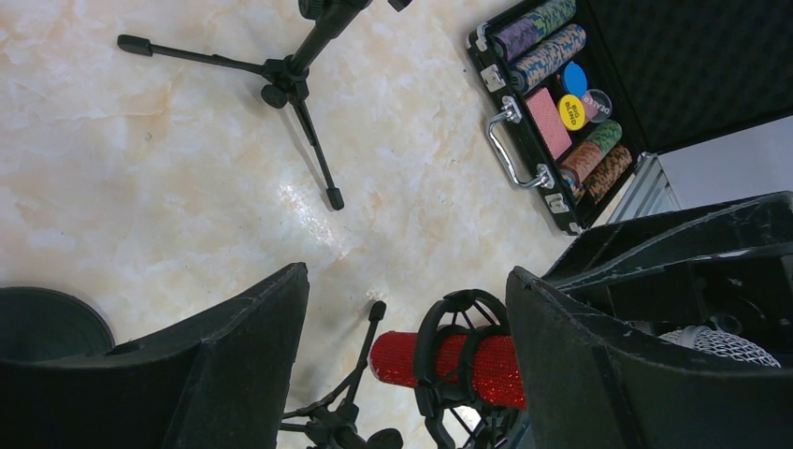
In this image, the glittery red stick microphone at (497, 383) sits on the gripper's right.
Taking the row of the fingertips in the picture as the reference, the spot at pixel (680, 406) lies below it.
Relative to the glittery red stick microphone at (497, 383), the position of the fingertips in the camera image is higher.
